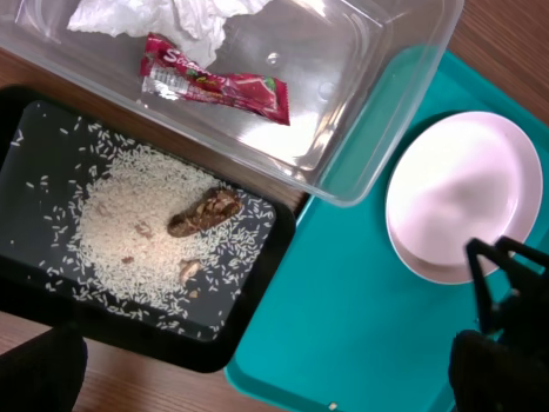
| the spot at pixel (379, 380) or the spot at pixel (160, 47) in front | the spot at pixel (160, 47) |
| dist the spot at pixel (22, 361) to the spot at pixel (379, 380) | 46 cm |
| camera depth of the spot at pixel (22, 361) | 7 cm |
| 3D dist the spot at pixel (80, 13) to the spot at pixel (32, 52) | 6 cm |
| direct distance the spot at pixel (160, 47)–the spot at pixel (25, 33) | 13 cm |
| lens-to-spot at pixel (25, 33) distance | 31 cm |
